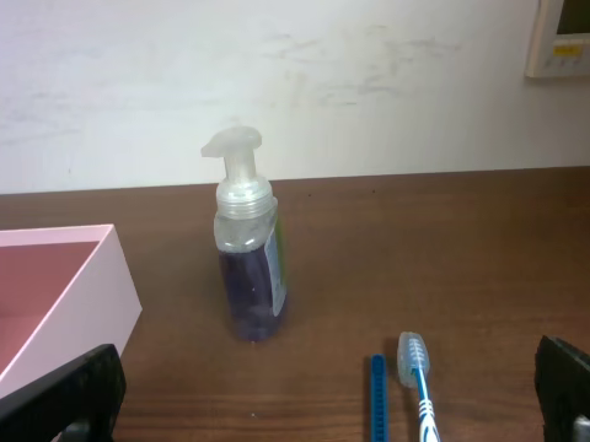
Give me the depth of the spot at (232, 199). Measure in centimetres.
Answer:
28.7 cm
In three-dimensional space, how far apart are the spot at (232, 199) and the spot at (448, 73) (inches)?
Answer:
16.4 in
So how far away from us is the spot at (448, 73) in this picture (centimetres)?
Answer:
54.8 cm
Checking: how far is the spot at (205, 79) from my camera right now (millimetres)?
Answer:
558 mm
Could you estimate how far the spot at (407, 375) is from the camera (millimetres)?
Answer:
276 mm
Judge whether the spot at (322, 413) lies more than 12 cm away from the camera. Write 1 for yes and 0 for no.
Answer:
1
